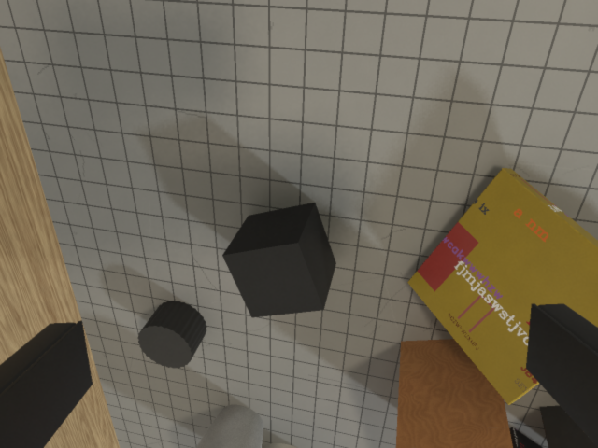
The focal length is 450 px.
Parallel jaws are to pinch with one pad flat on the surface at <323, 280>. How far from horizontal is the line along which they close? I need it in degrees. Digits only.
0
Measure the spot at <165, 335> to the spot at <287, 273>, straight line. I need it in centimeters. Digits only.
11.9
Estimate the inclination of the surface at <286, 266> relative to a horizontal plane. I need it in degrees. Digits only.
0
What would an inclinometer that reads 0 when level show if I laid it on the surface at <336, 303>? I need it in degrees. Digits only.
0
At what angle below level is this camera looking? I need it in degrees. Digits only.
57
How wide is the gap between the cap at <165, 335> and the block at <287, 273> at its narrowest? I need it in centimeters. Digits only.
7.0
